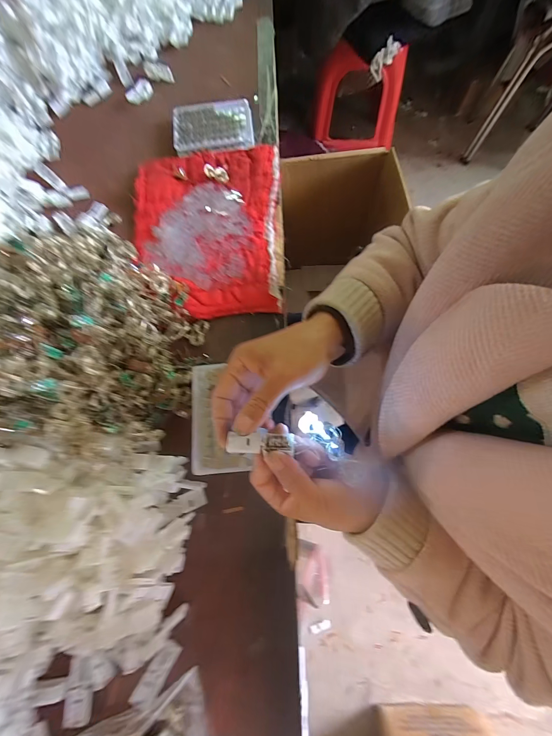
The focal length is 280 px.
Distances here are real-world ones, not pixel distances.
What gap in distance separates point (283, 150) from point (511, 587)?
1462 millimetres

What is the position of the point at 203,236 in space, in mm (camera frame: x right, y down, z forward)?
(-110, -199, 430)

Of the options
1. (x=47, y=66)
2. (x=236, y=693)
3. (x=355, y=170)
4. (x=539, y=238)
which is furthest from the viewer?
(x=355, y=170)

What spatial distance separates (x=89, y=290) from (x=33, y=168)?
0.339 metres

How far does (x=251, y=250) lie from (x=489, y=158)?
5.169 feet

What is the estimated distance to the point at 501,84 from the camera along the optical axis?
3.940ft

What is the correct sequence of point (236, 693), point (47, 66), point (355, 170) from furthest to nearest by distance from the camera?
point (355, 170)
point (47, 66)
point (236, 693)

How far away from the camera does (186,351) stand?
38.6 cm

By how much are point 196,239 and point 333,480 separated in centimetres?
38.4

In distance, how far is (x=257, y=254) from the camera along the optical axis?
0.420m

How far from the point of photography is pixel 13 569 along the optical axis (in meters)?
0.264

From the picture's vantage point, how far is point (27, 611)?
0.846 ft

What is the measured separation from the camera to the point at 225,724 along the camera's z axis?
27.9 centimetres

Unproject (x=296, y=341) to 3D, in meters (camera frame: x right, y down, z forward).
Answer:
(0.017, -0.022, 0.238)

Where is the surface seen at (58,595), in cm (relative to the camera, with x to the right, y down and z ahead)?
(-20.6, 21.5, 26.9)

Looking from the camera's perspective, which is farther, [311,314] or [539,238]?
[311,314]

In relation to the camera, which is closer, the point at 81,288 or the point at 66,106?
the point at 81,288

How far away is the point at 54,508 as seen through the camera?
0.906 feet

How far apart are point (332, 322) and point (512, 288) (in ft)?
0.417

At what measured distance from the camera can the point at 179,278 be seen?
1.357 feet

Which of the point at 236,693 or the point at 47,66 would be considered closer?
the point at 236,693

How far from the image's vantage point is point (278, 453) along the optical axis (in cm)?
22.9

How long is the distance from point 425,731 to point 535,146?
4.050ft
